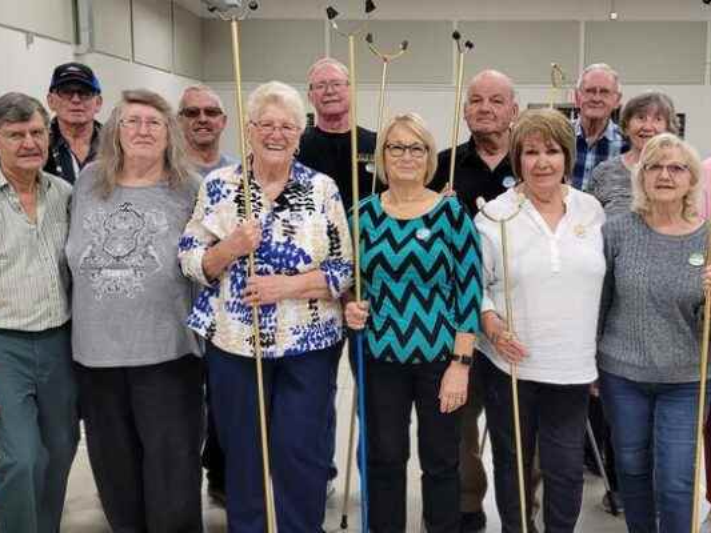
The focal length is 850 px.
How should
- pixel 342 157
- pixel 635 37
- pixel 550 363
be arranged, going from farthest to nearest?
pixel 635 37
pixel 342 157
pixel 550 363

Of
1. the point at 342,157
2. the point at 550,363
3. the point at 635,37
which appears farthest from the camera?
the point at 635,37

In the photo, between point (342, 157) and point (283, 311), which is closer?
point (283, 311)

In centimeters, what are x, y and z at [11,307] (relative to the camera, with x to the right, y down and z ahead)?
(-94, 11, 245)

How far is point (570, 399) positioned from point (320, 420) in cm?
74

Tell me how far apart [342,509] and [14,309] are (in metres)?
1.45

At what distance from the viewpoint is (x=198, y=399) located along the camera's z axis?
2675 mm

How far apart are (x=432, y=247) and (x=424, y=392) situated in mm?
445

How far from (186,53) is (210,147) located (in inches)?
491

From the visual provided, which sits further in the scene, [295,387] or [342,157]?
[342,157]

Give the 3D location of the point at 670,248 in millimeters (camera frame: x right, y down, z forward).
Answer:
(883, -51, 2309)

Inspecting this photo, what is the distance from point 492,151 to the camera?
3114 mm

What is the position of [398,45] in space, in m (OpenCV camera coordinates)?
(0.78, -3.95, 15.20)

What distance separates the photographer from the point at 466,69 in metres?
15.0

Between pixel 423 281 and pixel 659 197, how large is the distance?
2.31 feet

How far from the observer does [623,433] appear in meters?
2.41

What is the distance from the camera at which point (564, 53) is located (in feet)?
48.6

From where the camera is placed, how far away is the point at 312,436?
2522 millimetres

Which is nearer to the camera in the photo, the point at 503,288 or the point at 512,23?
the point at 503,288

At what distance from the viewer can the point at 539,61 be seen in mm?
14889

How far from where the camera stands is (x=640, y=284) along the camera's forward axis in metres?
2.32

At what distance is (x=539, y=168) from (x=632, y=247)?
1.15 ft

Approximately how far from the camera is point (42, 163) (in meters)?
2.49
